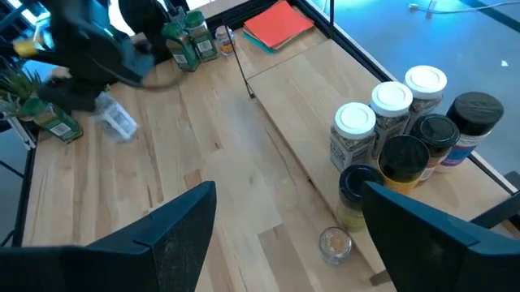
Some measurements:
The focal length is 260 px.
**Question:** With y measured downward from the top of the image, whose center has the lower y number, the silver-lidded spice jar near (425, 78) or the small jar near (353, 135)?
**Answer:** The silver-lidded spice jar.

**Question:** Stitching this image onto the right end of a panorama, would the silver-lidded spice jar near (425, 78) sit nearer the stitch line than the far edge?
**Answer:** No.

